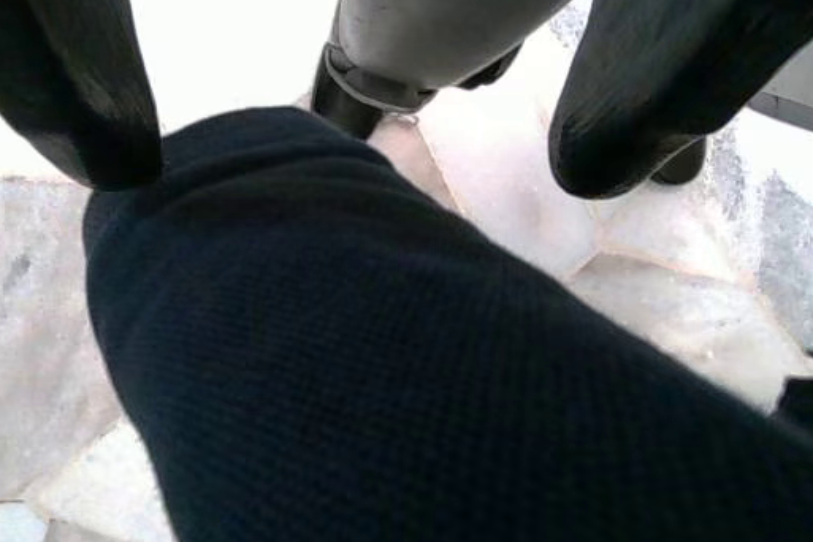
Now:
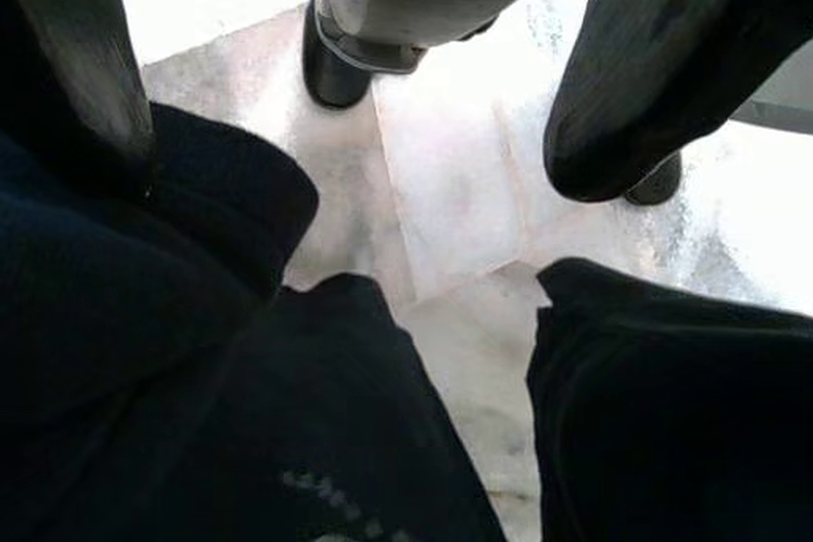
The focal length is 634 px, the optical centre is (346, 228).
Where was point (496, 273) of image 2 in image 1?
[583, 271]
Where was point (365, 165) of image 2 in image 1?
hidden
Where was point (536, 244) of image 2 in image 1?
[610, 235]
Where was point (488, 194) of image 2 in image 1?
[555, 199]
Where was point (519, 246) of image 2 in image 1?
[596, 241]
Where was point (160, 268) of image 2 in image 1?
on the gripper
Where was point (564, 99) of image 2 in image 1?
on the gripper
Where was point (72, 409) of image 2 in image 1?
on the gripper
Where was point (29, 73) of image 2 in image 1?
on the gripper
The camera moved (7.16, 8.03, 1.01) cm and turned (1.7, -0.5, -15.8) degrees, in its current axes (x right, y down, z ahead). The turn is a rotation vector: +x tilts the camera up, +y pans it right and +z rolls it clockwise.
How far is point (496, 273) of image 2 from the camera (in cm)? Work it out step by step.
In image 1: (583, 271)
Lens distortion: small
Without the rotation = (583, 271) rotated by (-1.7, 0.5, 15.8) degrees = (567, 354)
Parallax in y = 354 - 273 = 81 px
Pixels from centre = 354 - 228 = 126 px
Depth = (focal length · move down - pixels from centre · move ahead) / parallax = (634 · 8.03 - 126 · 1.01) / 81 = (5091.02 - 127.26) / 81 = 4963.76 / 81 = 61.3 cm
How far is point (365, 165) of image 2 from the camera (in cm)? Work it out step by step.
In image 1: hidden, so can't triangulate
Depth by eye ≈ 59.9 cm
